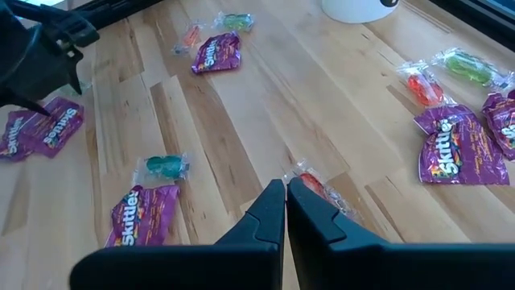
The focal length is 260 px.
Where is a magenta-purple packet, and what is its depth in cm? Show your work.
Pixel: (47, 132)
Opposite edges: (32, 149), (72, 101)
Apparent size = √((72 − 32)² + (149 − 101)²) = 62 px
Actual size ≈ 8.4 cm
Distance = focal length × actual size ÷ apparent size = 260 × 8.4 ÷ 62 = 35.2 cm
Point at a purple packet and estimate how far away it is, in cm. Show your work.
Pixel: (460, 159)
Opposite edges: (422, 149), (492, 143)
Apparent size = √((492 − 422)² + (149 − 143)²) = 70 px
Actual size ≈ 6.2 cm
Distance = focal length × actual size ÷ apparent size = 260 × 6.2 ÷ 70 = 23.0 cm
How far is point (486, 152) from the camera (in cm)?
23.7
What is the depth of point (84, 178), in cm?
32.4
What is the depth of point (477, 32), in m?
0.32
